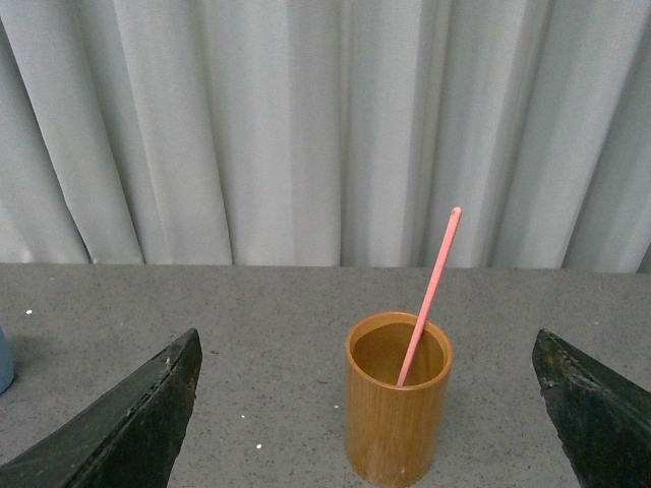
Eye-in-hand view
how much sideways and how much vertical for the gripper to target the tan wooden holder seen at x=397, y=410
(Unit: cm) 4.2 cm right, 17.2 cm down
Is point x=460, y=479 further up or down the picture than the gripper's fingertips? down
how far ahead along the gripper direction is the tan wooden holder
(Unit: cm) 11.4 cm
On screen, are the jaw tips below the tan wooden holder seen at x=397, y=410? no
